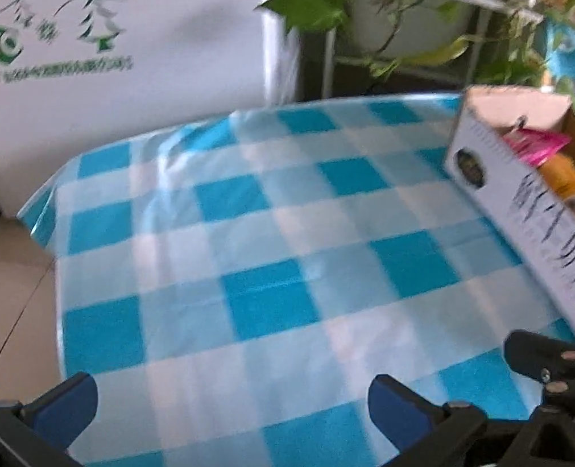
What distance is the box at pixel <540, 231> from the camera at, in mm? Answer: The box at pixel <540, 231> appears at a camera distance of 284 millimeters.
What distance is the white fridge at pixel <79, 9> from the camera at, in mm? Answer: The white fridge at pixel <79, 9> appears at a camera distance of 381 millimeters.
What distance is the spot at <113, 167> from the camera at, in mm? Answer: The spot at <113, 167> appears at a camera distance of 387 millimeters.
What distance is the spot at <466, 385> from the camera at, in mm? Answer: The spot at <466, 385> appears at a camera distance of 238 millimeters.
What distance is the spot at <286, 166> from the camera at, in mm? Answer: The spot at <286, 166> appears at a camera distance of 387 millimeters.
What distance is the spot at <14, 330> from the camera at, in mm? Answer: The spot at <14, 330> appears at a camera distance of 556 millimeters.
